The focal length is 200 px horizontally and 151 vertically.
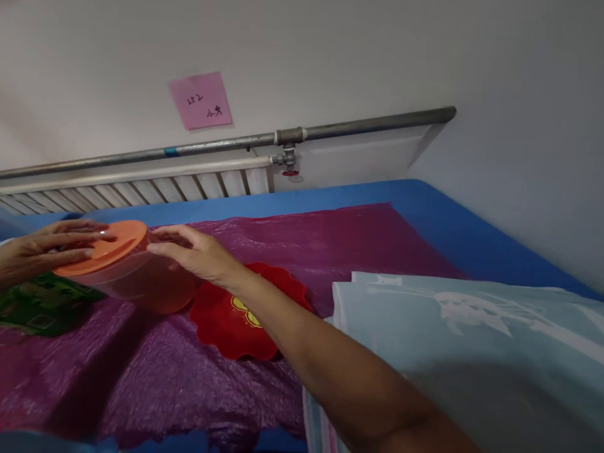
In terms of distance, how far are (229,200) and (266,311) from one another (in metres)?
0.576

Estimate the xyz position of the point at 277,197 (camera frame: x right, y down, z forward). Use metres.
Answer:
(-0.084, -0.135, 0.692)

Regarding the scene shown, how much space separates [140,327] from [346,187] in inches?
29.73

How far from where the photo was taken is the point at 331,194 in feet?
2.265

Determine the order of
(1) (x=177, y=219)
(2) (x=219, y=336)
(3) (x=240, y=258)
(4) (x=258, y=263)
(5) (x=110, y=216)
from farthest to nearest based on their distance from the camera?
(5) (x=110, y=216) > (1) (x=177, y=219) > (3) (x=240, y=258) > (4) (x=258, y=263) > (2) (x=219, y=336)

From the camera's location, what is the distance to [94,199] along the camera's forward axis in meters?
0.645

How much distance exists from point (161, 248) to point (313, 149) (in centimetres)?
64.3

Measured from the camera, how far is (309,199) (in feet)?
2.161

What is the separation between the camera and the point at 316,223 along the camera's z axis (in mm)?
535

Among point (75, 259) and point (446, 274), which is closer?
point (75, 259)

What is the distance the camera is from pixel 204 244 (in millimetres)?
223

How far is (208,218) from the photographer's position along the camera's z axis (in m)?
0.570

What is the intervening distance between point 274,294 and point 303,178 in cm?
64.0

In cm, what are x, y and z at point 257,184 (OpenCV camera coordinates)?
(-15.3, -19.5, 68.2)

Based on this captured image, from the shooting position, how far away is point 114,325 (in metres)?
0.285

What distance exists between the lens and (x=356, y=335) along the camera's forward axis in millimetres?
282

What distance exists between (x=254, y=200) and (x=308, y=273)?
40.4 centimetres

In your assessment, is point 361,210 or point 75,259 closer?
point 75,259

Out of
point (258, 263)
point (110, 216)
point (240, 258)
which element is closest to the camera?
point (258, 263)

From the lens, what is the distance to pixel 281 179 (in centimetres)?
75.0

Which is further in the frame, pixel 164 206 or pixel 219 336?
pixel 164 206

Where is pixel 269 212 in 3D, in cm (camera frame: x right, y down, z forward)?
(-9.5, -5.8, 59.5)

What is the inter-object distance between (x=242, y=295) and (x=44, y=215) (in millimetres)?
1281
